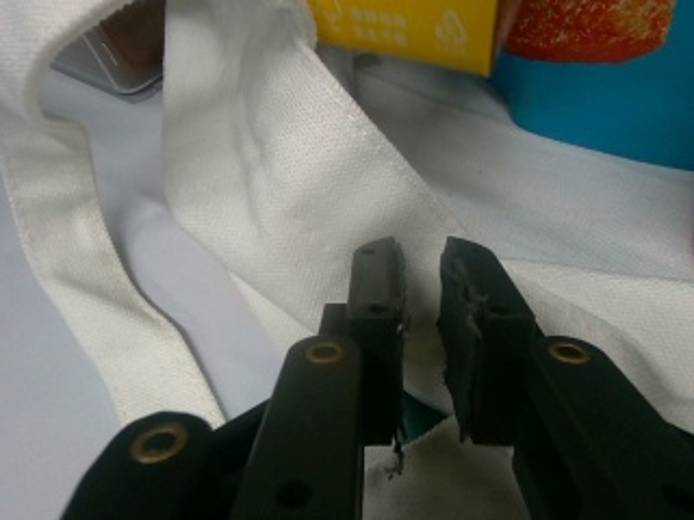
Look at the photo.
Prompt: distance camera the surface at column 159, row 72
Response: 216 mm

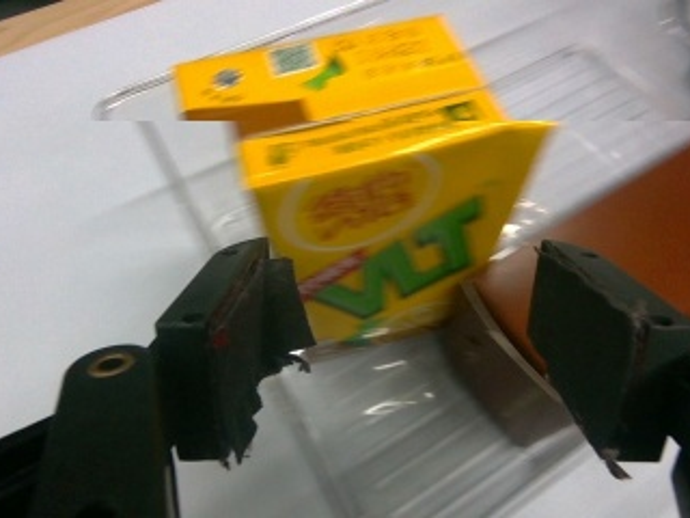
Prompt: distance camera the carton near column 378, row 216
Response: 109 mm

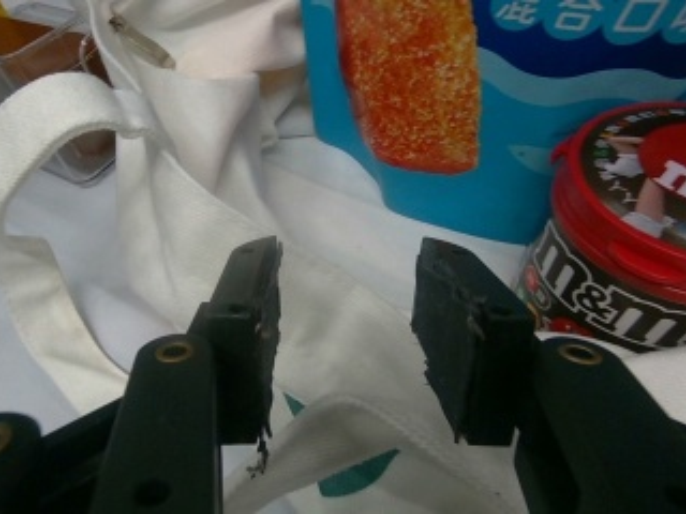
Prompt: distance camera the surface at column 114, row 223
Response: 230 mm

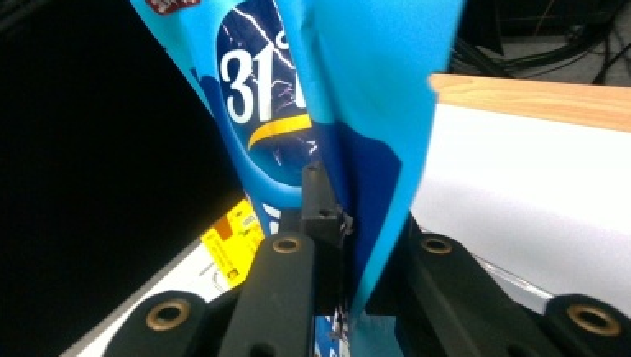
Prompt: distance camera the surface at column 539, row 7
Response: 1276 mm

